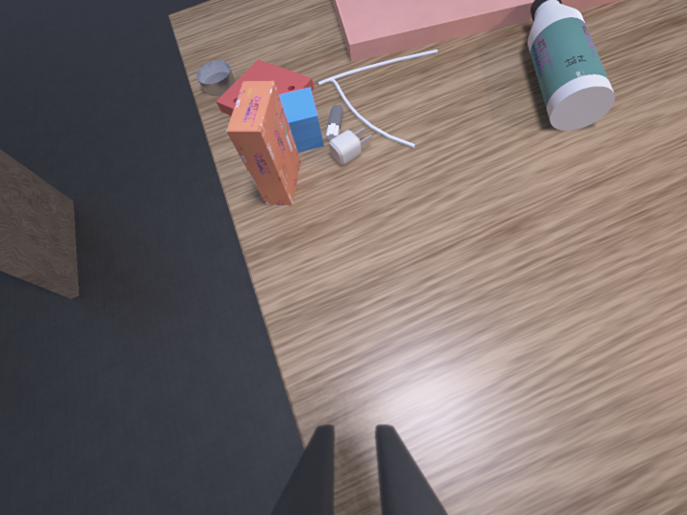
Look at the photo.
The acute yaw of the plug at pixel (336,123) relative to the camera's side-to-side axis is 82 degrees.
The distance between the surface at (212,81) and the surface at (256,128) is 9.6 in.
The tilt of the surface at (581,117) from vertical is 0 degrees.
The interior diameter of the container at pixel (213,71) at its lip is 1.6 in.
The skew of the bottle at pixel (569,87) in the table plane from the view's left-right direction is 88 degrees.
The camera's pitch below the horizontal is 64 degrees.
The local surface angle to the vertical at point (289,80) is 90 degrees.
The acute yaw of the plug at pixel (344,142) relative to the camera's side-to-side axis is 35 degrees.
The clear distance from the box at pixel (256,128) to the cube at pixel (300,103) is 0.4 in.
